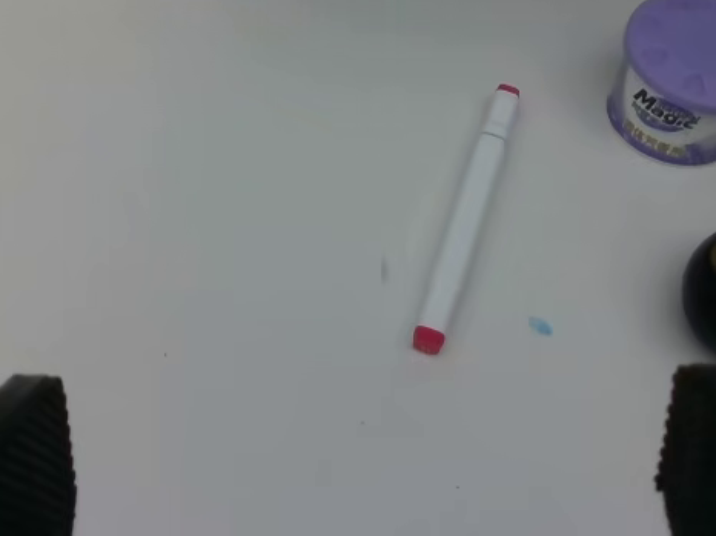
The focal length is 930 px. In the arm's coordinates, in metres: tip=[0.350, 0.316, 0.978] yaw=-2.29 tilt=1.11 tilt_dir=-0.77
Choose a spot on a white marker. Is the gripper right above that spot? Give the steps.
White marker: at (469, 217)
Spot straight below the gripper: below the picture
Error right in the picture ~ 0.110 m
Error up in the picture ~ 0.275 m
Picture right, in the arm's axes = (cos(yaw), sin(yaw)) = (cos(-2.29), sin(-2.29)) = (-0.659, -0.752)
Picture up, in the arm's axes = (-sin(yaw), cos(yaw)) = (0.752, -0.659)
Move = error right * picture right + error up * picture up = 0.110 * (-0.659, -0.752) + 0.275 * (0.752, -0.659) = (0.134, -0.264) m
New position = tip + move = (0.350, 0.316) + (0.134, -0.264) = (0.484, 0.052) m
Length of the move = sqrt(0.134**2 + (-0.264)**2) = 0.296 m
Lined up (within 0.02 m)? 0.296 >= 0.02, so no
